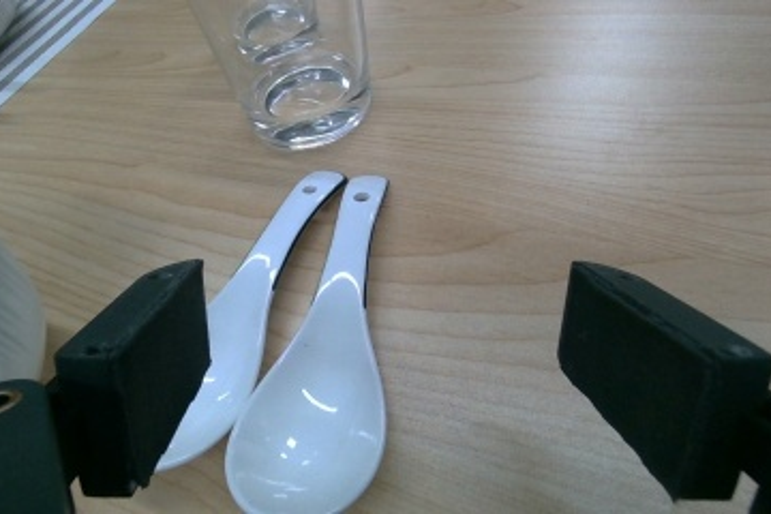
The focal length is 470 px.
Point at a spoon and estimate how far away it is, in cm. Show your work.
Position in the image: (238, 307)
Endpoints: (179, 463), (304, 179)
Apparent span = sqrt((304 - 179)^2 + (463 - 179)^2) = 310 px
Physical span ≈ 11.5 cm
Depth = focal length * physical span / apparent span = 470 * 11.5 / 310 = 17.4 cm
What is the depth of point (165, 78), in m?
0.29
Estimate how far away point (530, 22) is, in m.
0.25
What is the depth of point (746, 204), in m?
0.16
